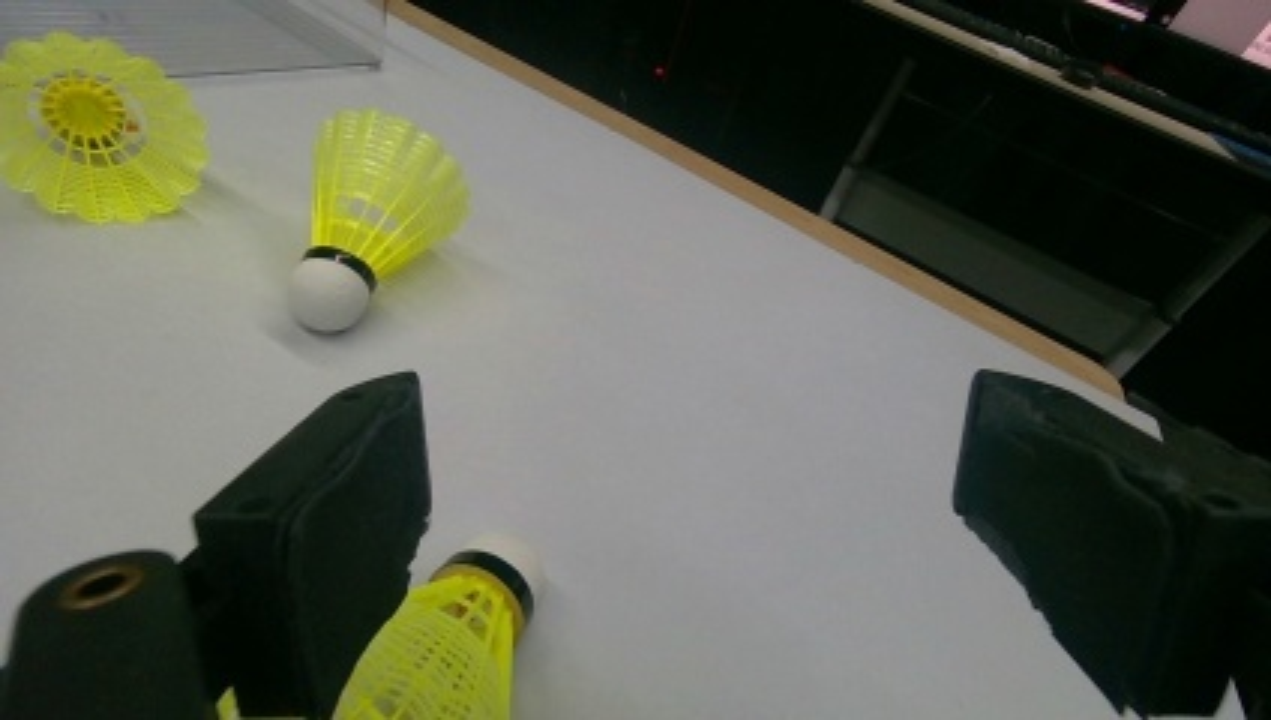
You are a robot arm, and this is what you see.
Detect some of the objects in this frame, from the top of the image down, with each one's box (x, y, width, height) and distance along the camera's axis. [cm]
- yellow shuttlecock: [0, 33, 207, 189], 24.0 cm
- yellow shuttlecock: [291, 108, 177, 225], 24.5 cm
- yellow shuttlecock: [336, 534, 210, 186], 13.0 cm

